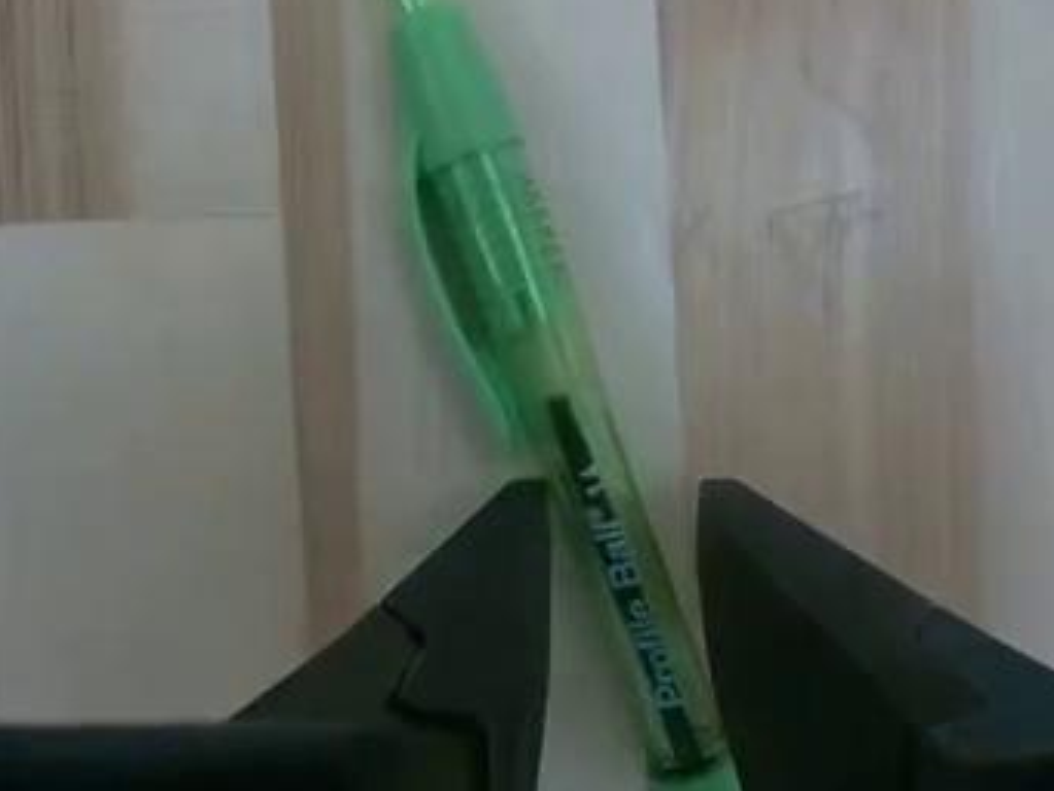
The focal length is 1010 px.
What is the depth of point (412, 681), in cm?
6.3
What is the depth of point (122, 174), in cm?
11.1
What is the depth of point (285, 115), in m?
0.113
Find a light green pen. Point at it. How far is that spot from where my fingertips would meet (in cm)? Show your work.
Where the fingertips would meet: at (626, 519), depth ≈ 10.9 cm
Light green pen: at (486, 248), depth ≈ 10.8 cm
Forward = object depth - fingertip depth = 10.8 - 10.9 = -0.1 cm
Right of the fingertips ≈ -1.5 cm
Down from the fingertips ≈ -2.9 cm
Straight-line distance = √(forward² + right² + down²) = √((-0.1)² + (-1.5)² + (-2.9)²) = 3.3 cm
